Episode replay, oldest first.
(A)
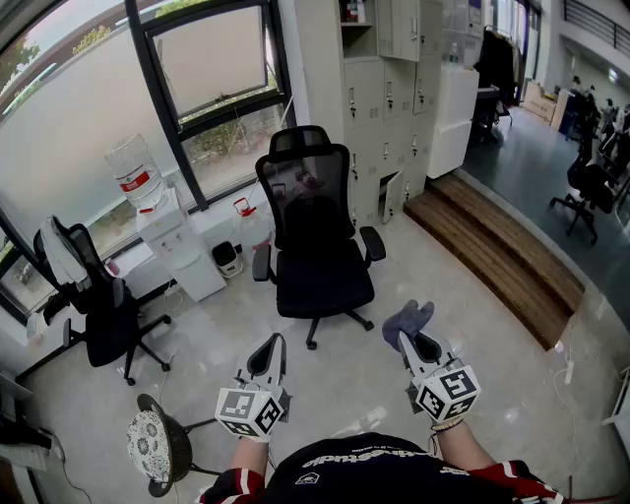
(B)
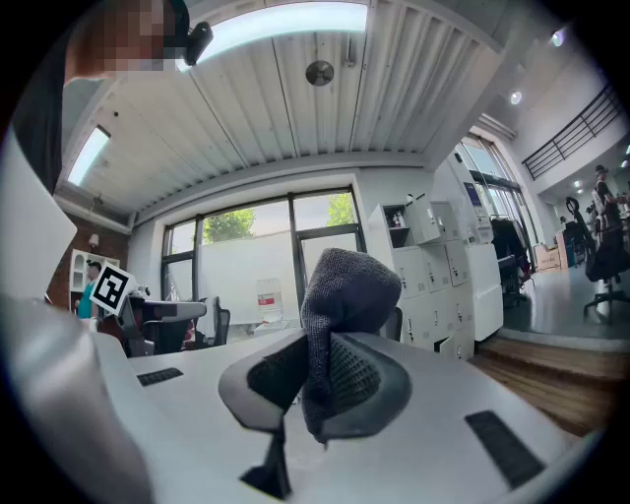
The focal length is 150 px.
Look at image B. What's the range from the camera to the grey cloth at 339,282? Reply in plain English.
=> It's 0.3 feet away.
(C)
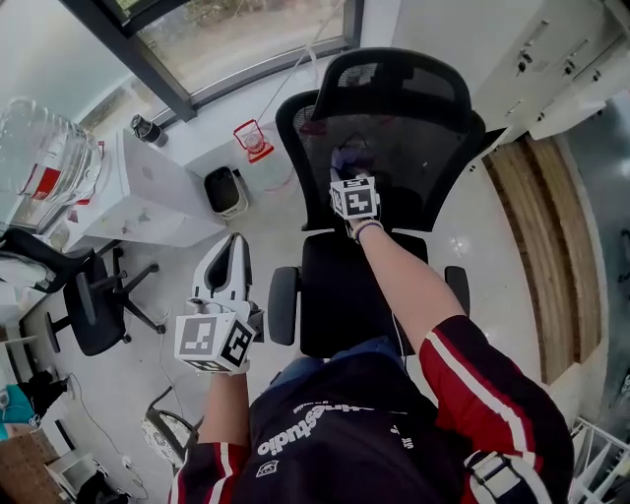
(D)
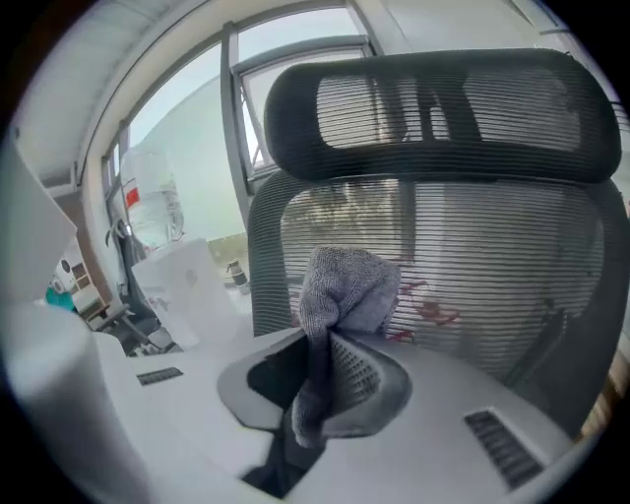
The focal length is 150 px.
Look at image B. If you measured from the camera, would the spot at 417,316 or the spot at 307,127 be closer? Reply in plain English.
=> The spot at 417,316 is the nearer one.
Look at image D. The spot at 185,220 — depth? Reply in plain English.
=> Maybe 3.4 feet.
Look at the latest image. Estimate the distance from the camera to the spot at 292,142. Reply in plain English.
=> 0.4 feet from the camera.
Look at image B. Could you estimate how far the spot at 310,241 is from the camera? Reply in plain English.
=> Depth: 7.4 feet.
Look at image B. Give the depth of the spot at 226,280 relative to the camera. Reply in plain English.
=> The depth is 7.0 feet.
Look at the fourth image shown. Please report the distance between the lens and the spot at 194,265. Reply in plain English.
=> Depth: 1.9 feet.
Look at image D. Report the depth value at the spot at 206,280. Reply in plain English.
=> Maybe 2.1 feet.
